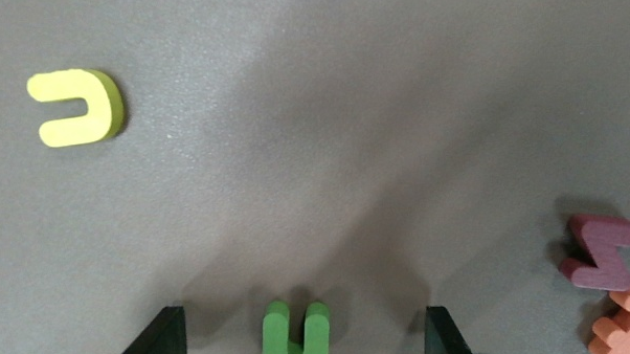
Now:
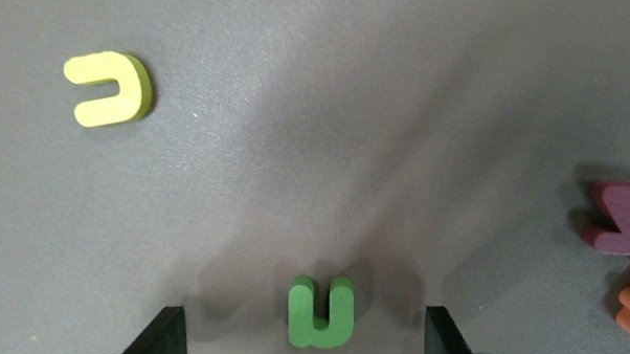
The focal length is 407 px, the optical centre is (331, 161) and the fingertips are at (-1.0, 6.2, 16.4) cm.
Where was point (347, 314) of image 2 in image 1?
[322, 342]
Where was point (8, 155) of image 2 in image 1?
out of view
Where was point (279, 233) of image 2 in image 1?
[256, 258]
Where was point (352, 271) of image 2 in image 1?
[327, 298]
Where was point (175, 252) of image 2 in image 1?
[147, 275]
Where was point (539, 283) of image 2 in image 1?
[515, 312]
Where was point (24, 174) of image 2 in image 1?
out of view
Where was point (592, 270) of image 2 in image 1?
[568, 301]
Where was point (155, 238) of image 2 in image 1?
[127, 260]
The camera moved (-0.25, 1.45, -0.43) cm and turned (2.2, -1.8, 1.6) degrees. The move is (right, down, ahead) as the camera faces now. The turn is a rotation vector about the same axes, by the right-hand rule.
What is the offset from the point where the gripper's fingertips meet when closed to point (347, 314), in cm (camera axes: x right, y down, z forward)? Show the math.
Match in image 1: (322, 342)
Lens distortion: small
Corrected for the turn = (322, 342) rotated by (-2.2, 1.8, -1.6) degrees = (340, 361)
Shift in y = 361 − 314 = 47 px
Pixels from centre = 361 − 161 = 200 px
Depth = (focal length × move down − pixels from centre × move ahead) / shift = (407 × 1.45 − 200 × (-0.43)) / 47 = (590.15 − (-86)) / 47 = 676.15 / 47 = 14.4 cm
Right of the camera = (x − centre x) × depth / focal length = (347 − 331) × 14.4 / 407 = 0.6 cm
Down from the camera = (y − centre y) × depth / focal length = (314 − 161) × 14.4 / 407 = 5.4 cm
From the fingertips = (right, down, depth) − fingertips = (0.6, 5.4, 14.4) − (-1.0, 6.2, 16.4) = (1.6, -0.8, -2.0) cm
Between the fingers? yes
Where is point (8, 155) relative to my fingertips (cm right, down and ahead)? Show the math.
Match in image 1: out of view, so can't triangulate
Depth by eye ≈ 14.4 cm
Right of the camera ≈ -11.6 cm
Down from the camera ≈ -0.2 cm
From the fingertips = (right, down, depth) − fingertips = (-11.6, -0.2, 14.4) − (-1.0, 6.2, 16.4) = (-10.6, -6.4, -2.0) cm
Between the fingers? no
